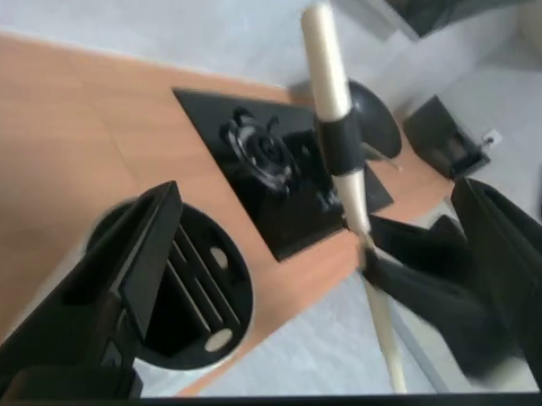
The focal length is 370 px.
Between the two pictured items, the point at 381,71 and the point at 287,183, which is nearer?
the point at 287,183

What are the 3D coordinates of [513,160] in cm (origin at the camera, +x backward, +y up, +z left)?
(-166.5, 20.0, -114.1)

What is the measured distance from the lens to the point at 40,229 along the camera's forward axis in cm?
39.6

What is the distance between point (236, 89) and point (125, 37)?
11.30 inches

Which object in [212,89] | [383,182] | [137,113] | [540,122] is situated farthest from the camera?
[540,122]

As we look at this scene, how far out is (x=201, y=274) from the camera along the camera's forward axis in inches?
10.64

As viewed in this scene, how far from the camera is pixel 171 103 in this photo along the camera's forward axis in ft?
2.18

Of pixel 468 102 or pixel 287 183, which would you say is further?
pixel 468 102

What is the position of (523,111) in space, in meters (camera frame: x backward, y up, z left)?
(-1.637, 0.428, -1.171)

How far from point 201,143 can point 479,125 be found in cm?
153.0

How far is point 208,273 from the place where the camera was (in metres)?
0.28

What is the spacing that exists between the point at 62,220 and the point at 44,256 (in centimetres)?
4.8

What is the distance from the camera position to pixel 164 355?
0.23 metres

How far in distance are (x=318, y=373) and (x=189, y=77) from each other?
4.591 feet

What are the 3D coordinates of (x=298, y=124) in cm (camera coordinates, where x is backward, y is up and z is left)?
(-99.6, 21.2, -7.6)

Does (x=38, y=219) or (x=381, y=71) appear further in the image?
(x=381, y=71)

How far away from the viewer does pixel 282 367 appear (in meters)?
1.55

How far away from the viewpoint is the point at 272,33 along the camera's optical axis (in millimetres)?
864

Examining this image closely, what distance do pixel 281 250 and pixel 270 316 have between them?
0.14m

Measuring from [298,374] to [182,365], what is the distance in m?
1.51

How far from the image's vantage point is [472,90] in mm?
1703

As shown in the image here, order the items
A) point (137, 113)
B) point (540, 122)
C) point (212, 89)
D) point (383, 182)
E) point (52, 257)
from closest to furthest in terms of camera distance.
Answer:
point (52, 257) < point (137, 113) < point (212, 89) < point (383, 182) < point (540, 122)

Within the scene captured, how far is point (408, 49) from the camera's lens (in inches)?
51.54
